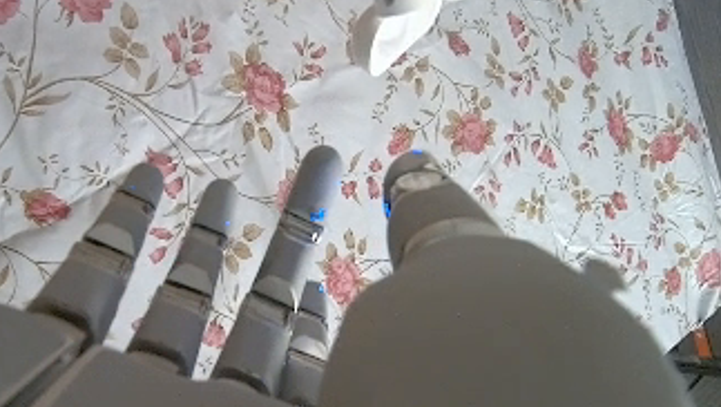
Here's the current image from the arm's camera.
Operator: the depth at point 447,119 (cm)?
Robot: Roughly 74.8 cm.
Operator: Depth estimate for point 329,32, please. (Unit: cm)
Robot: Estimated at 66.1 cm.
Operator: Along the viewing direction, how far away is point 7,59 (cm)?
Robot: 45.8 cm.
